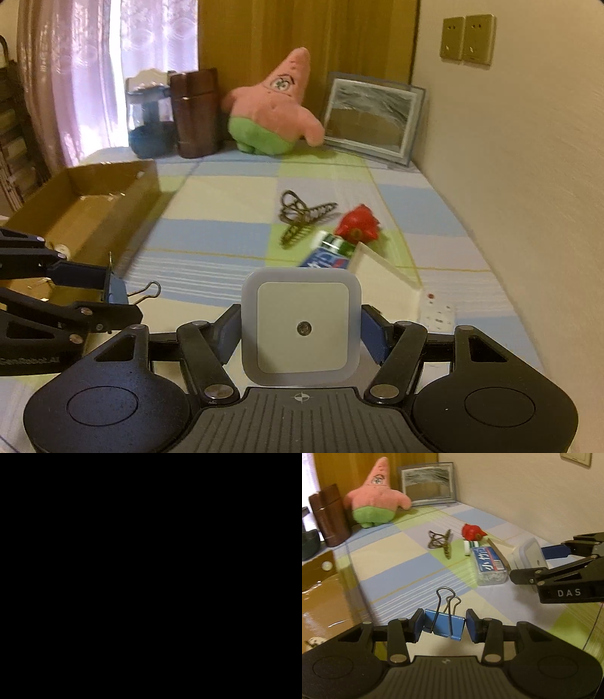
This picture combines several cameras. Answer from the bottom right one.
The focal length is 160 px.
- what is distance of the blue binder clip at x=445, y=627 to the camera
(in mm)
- 135 mm.
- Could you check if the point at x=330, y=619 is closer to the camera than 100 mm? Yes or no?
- No.
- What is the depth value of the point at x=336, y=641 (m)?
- 0.060 m.
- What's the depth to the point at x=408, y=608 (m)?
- 0.256 m.
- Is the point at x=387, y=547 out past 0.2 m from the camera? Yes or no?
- Yes.
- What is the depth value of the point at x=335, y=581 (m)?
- 0.295 m.
